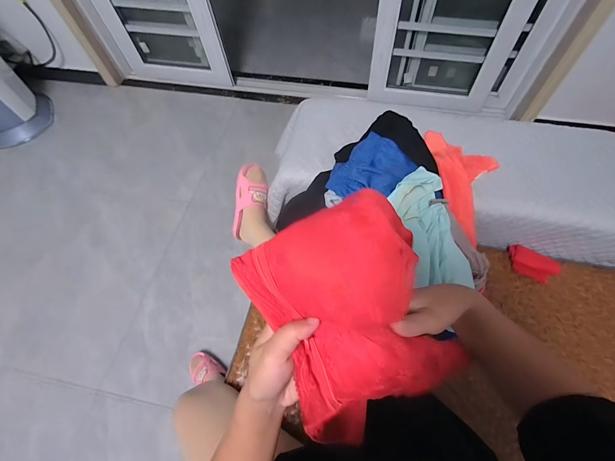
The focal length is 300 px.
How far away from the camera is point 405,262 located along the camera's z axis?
220 mm

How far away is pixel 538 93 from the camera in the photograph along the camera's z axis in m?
1.415

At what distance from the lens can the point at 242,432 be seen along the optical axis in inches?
11.15

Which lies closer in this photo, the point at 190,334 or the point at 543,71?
the point at 190,334

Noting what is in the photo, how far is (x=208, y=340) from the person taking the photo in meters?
1.129

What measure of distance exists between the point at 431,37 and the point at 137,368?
187.8 cm

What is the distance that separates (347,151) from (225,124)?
4.335ft

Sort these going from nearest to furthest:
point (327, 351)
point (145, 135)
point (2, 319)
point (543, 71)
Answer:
point (327, 351) → point (2, 319) → point (543, 71) → point (145, 135)

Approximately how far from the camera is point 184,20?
1.646 meters

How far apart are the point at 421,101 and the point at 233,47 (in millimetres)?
1338

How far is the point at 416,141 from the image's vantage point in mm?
688

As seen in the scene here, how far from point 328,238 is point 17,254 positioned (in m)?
1.852

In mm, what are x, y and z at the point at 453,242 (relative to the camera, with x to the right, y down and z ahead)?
(313, 26, 629)

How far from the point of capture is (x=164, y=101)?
2034 millimetres

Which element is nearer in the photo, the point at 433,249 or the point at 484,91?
the point at 433,249

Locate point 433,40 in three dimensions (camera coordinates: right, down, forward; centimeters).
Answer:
(59.8, -89.5, 142.1)

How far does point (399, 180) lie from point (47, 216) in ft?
5.785

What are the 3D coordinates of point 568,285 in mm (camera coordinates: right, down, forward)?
(673, 141, 740)

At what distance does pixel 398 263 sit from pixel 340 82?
76.01 inches

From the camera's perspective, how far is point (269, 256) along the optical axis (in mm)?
265

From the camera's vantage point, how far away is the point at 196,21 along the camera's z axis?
5.315 feet

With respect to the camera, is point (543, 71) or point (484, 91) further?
point (484, 91)

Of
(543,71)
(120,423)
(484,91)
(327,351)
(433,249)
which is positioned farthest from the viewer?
(484,91)
